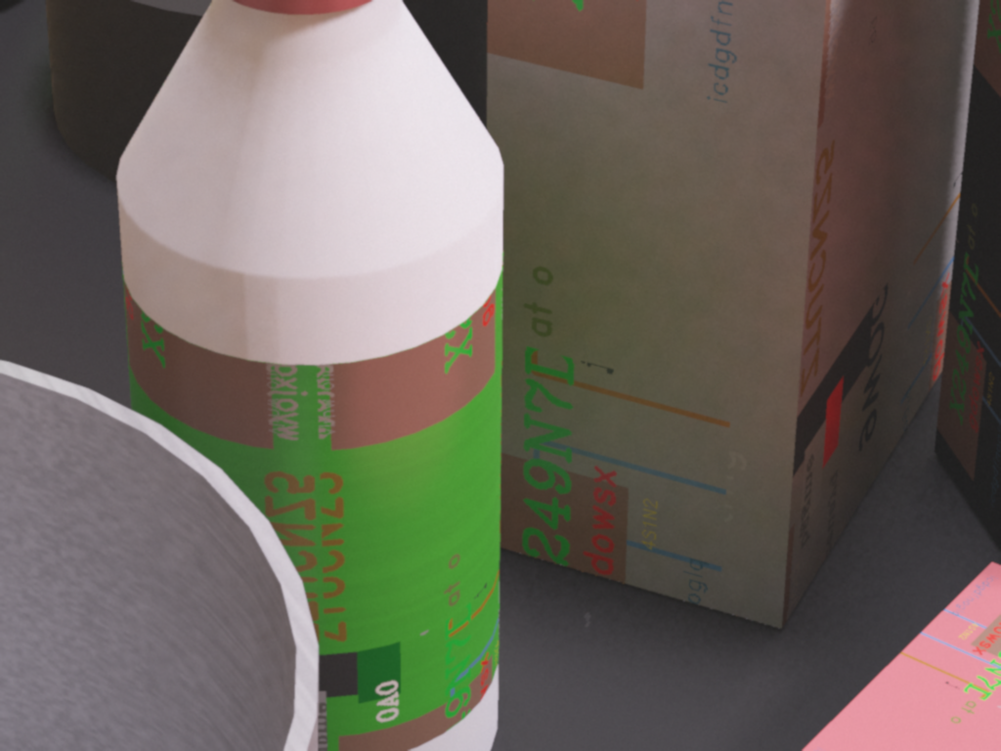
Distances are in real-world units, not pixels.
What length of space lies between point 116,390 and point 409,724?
0.141m

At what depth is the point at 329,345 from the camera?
1.725 ft

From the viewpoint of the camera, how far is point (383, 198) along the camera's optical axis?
0.520 meters

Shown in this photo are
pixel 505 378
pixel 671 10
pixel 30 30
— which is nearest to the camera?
pixel 671 10

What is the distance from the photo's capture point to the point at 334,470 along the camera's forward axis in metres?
0.539

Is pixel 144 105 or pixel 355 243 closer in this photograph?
pixel 355 243

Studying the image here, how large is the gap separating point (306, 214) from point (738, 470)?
0.126 meters

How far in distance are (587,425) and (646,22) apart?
8.5cm

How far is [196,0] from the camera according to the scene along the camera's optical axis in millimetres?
722

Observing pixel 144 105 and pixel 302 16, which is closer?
pixel 302 16

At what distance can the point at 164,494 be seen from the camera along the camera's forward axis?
0.517 meters

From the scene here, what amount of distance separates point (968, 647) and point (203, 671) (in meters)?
0.136

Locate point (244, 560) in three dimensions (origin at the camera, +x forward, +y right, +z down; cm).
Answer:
(50.2, -3.7, 2.7)

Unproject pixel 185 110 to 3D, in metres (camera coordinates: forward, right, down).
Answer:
(0.524, -0.048, -0.041)

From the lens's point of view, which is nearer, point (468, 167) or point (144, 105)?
point (468, 167)

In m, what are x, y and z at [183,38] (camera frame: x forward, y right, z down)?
(0.721, -0.067, -0.071)

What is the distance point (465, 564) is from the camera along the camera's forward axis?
1.856ft

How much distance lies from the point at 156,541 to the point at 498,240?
72 millimetres

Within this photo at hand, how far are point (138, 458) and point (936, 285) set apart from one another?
0.689 ft

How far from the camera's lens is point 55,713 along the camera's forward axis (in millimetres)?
561

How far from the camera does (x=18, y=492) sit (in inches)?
21.23

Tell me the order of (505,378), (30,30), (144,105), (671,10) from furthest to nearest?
(30,30)
(144,105)
(505,378)
(671,10)

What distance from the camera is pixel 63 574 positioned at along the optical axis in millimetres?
544
